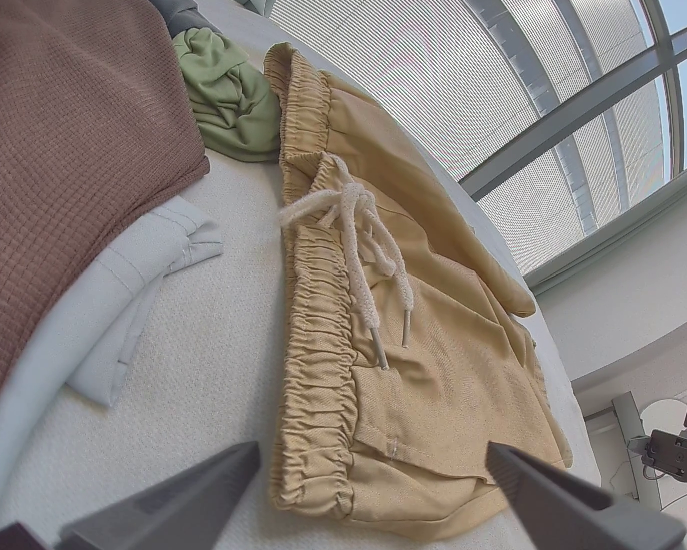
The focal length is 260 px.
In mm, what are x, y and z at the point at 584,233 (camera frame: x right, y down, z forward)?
(1722, -382, 1422)

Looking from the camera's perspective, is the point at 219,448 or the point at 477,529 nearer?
the point at 219,448

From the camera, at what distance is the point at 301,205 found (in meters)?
0.134

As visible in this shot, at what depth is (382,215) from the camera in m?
0.183

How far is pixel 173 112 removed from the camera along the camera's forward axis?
11.5 cm

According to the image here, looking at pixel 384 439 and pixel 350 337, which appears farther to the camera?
pixel 350 337

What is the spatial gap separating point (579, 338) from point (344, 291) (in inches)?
83.73

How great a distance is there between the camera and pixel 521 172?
3.972 ft

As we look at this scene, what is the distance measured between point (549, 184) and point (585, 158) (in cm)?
27.5

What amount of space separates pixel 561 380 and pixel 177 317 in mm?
864

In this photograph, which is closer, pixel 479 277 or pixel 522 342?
pixel 479 277

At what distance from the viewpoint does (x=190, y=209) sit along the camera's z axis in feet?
0.345

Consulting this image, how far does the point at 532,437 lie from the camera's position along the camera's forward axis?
0.174 m

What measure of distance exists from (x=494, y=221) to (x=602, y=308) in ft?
3.472

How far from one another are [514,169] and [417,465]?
5.103 feet

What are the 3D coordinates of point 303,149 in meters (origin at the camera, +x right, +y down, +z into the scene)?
(-0.027, -0.082, 0.164)

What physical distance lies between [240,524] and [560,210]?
197.9 cm

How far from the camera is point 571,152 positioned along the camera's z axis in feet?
3.523

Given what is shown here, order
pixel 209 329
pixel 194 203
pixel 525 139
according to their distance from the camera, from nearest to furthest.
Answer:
pixel 209 329 < pixel 194 203 < pixel 525 139

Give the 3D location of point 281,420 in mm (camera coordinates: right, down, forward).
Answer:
(-22, 48, 78)

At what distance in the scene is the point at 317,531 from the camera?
6.3cm

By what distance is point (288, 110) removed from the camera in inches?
6.28

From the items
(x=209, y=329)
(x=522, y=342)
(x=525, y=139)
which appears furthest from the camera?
(x=525, y=139)
